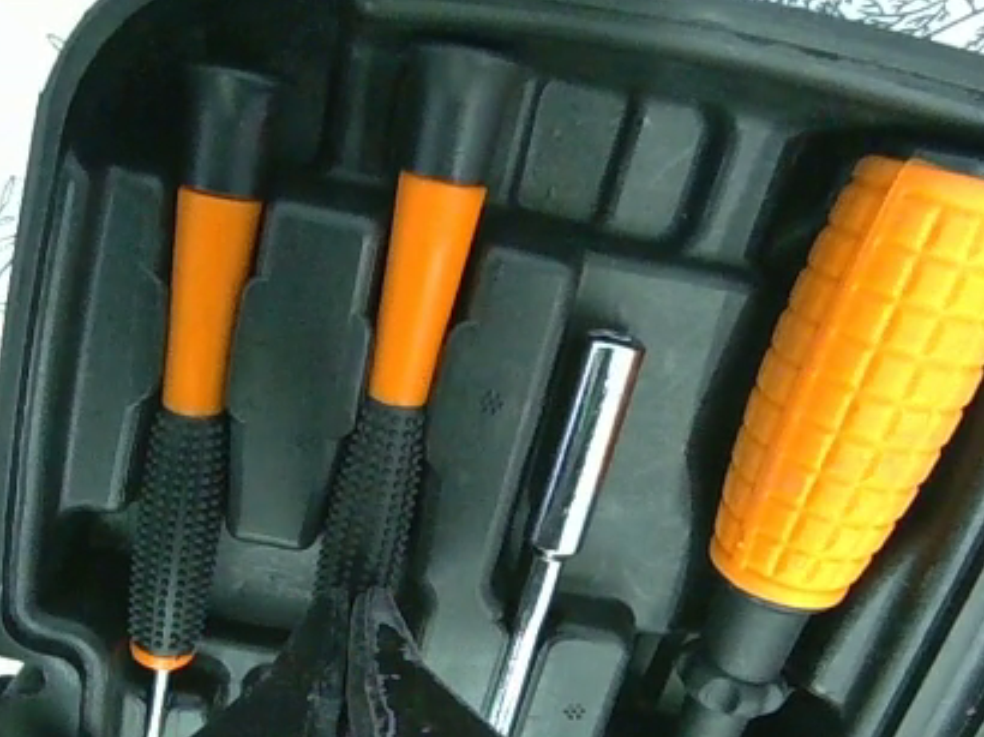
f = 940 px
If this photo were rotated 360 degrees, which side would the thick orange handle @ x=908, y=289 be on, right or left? right
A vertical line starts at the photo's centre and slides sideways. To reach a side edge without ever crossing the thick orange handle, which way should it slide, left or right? left
